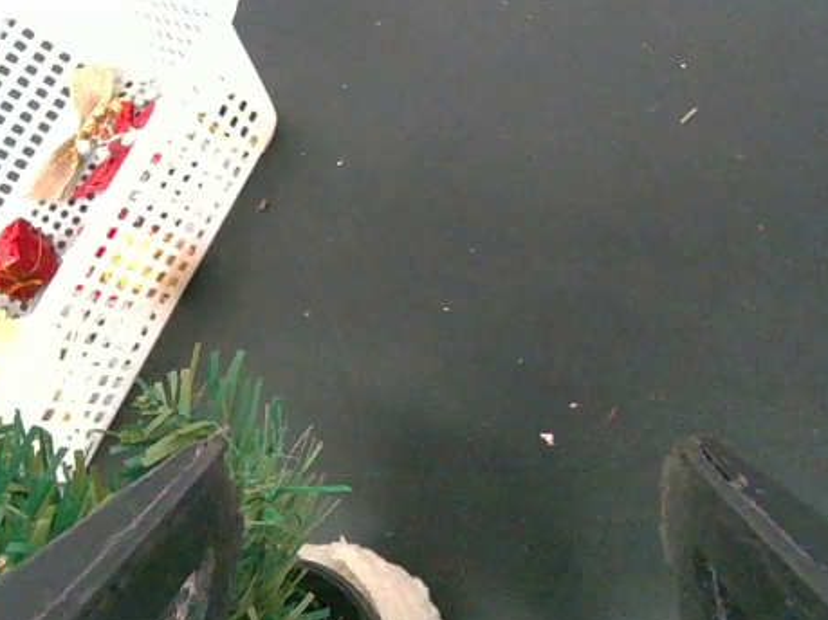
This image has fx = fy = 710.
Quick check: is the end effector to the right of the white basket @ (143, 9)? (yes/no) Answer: Yes
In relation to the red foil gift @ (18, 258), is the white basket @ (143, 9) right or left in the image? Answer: Right
